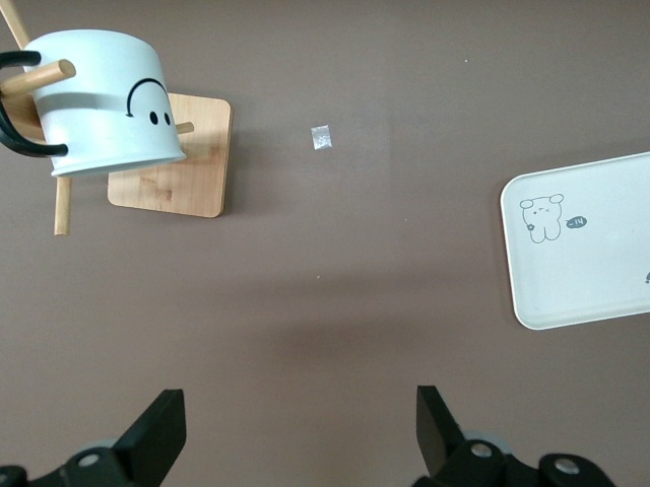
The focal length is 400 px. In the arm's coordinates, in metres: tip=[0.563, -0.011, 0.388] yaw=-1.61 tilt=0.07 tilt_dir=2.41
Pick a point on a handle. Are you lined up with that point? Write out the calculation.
Handle: at (12, 139)
Going straight down, the gripper lands at: (333, 253)
Gap right in the image ~ -0.168 m
Gap up in the image ~ 0.119 m
Image right, in the arm's axes = (cos(yaw), sin(yaw)) = (cos(-1.61), sin(-1.61)) = (-0.039, -0.999)
Image up, in the arm's axes = (-sin(yaw), cos(yaw)) = (0.999, -0.039)
Move = gap right * image right + gap up * image up = -0.168 * (-0.039, -0.999) + 0.119 * (0.999, -0.039) = (0.125, 0.163) m
Target = tip + move = (0.563, -0.011) + (0.125, 0.163) = (0.688, 0.152) m
Distance to move = sqrt(0.125**2 + 0.163**2) = 0.205 m
Lined up (within 0.02 m)? 0.205 >= 0.02, so no
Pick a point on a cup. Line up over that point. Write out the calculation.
Cup: at (107, 119)
Going straight down, the gripper lands at: (333, 253)
Gap right in the image ~ -0.131 m
Gap up in the image ~ 0.134 m
Image right, in the arm's axes = (cos(yaw), sin(yaw)) = (cos(-1.61), sin(-1.61)) = (-0.039, -0.999)
Image up, in the arm's axes = (-sin(yaw), cos(yaw)) = (0.999, -0.039)
Move = gap right * image right + gap up * image up = -0.131 * (-0.039, -0.999) + 0.134 * (0.999, -0.039) = (0.139, 0.126) m
Target = tip + move = (0.563, -0.011) + (0.139, 0.126) = (0.702, 0.115) m
Distance to move = sqrt(0.139**2 + 0.126**2) = 0.188 m
Lined up already (within 0.02 m)? 0.188 >= 0.02, so no
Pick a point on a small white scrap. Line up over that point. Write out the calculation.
Small white scrap: at (321, 137)
Going straight down, the gripper lands at: (333, 253)
Gap right in the image ~ -0.013 m
Gap up in the image ~ 0.160 m
Image right, in the arm's axes = (cos(yaw), sin(yaw)) = (cos(-1.61), sin(-1.61)) = (-0.039, -0.999)
Image up, in the arm's axes = (-sin(yaw), cos(yaw)) = (0.999, -0.039)
Move = gap right * image right + gap up * image up = -0.013 * (-0.039, -0.999) + 0.160 * (0.999, -0.039) = (0.160, 0.007) m
Target = tip + move = (0.563, -0.011) + (0.160, 0.007) = (0.723, -0.004) m
Distance to move = sqrt(0.160**2 + 0.007**2) = 0.160 m
Lined up already (within 0.02 m)? 0.160 >= 0.02, so no
